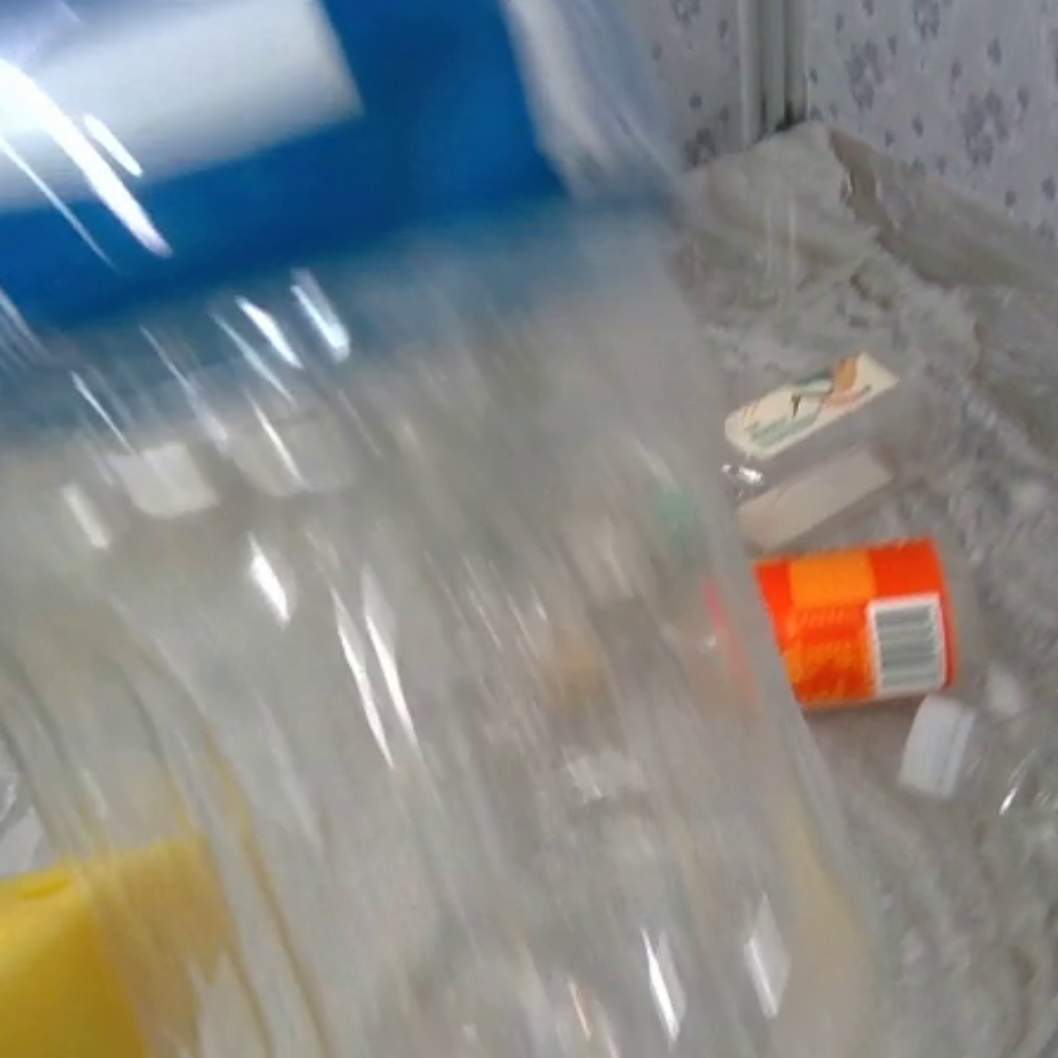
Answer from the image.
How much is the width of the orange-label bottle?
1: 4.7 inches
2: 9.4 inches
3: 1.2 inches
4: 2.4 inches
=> 4
